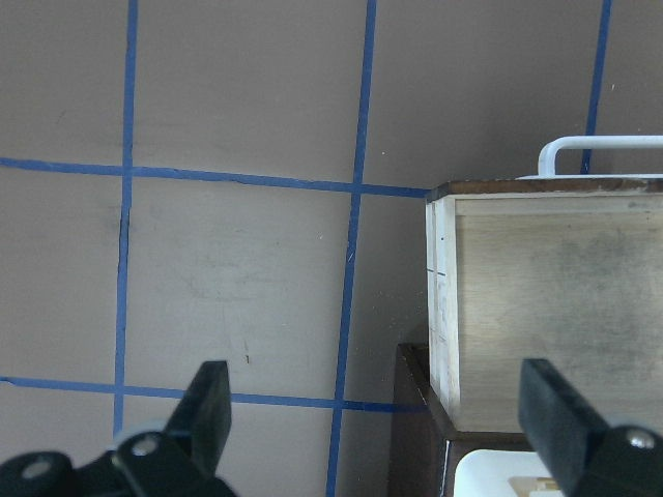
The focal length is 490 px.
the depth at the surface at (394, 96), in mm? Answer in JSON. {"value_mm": 497}
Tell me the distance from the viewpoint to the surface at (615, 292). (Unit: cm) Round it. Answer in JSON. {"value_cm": 40}
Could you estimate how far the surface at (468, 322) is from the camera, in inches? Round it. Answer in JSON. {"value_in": 16}
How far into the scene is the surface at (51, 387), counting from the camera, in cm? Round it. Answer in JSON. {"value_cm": 52}
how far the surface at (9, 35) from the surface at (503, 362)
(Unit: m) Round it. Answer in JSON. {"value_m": 0.56}
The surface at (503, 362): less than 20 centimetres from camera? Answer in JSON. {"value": false}
